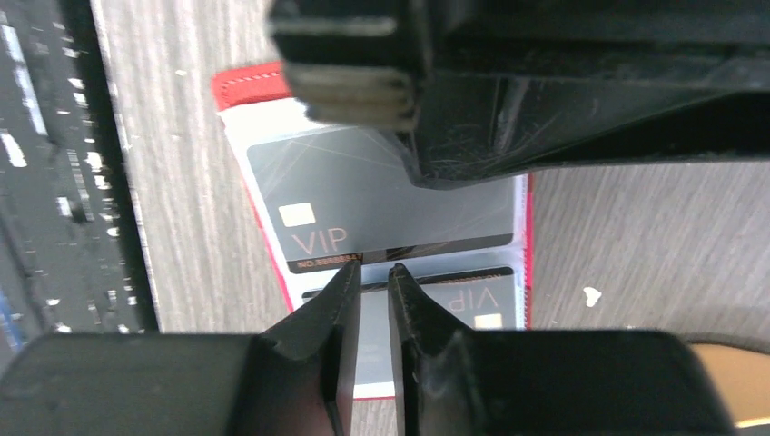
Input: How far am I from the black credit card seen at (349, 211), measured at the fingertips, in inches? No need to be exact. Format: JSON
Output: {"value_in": 1}
